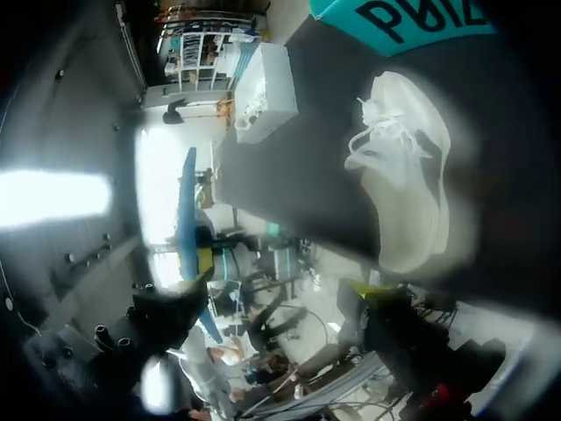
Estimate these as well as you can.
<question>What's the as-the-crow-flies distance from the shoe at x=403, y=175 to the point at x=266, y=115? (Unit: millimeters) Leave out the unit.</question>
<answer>458</answer>
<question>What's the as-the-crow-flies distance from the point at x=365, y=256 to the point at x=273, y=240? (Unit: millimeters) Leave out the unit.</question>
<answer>2021</answer>
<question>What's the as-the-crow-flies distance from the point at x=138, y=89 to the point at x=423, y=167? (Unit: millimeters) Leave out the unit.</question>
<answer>5404</answer>
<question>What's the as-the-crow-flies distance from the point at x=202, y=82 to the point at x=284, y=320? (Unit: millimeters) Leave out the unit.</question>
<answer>6051</answer>
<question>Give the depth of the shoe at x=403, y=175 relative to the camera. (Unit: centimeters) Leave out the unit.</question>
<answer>15.3</answer>
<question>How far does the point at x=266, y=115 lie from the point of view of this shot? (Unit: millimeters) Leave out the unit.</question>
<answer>501</answer>
